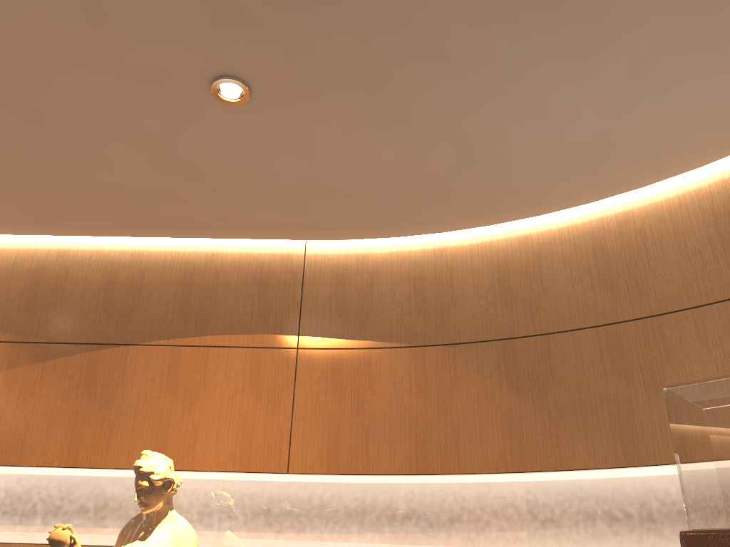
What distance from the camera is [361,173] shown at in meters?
3.44

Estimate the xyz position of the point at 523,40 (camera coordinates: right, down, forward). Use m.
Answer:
(0.65, -0.95, 2.58)

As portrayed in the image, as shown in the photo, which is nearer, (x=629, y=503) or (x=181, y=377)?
(x=629, y=503)

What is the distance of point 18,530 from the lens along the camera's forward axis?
3.47 meters

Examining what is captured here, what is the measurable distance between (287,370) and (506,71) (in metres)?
2.13

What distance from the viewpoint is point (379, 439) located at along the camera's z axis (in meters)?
3.61

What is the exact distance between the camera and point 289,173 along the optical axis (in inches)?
136

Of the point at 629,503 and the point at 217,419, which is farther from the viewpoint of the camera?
the point at 217,419

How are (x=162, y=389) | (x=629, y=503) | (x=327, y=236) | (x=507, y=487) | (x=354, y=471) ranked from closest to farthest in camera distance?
(x=629, y=503) → (x=507, y=487) → (x=354, y=471) → (x=162, y=389) → (x=327, y=236)

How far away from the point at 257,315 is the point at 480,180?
1.62 metres

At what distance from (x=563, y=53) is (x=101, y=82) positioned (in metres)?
2.03

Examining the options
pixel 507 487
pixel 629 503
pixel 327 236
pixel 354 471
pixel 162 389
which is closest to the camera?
pixel 629 503

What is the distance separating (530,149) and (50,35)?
2.25 m

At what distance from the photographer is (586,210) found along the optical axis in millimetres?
3744

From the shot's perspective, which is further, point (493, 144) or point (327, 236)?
point (327, 236)

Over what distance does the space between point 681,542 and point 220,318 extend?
2793mm

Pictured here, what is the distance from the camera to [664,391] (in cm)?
236

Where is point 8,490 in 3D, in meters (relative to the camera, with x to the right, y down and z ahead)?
(-2.01, 1.22, 3.56)

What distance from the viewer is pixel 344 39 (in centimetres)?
260

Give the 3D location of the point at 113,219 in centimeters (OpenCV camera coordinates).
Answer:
(-157, -34, 396)

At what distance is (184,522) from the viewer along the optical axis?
114 inches

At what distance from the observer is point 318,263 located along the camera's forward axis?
13.6ft

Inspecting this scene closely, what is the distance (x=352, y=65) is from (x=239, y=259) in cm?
184
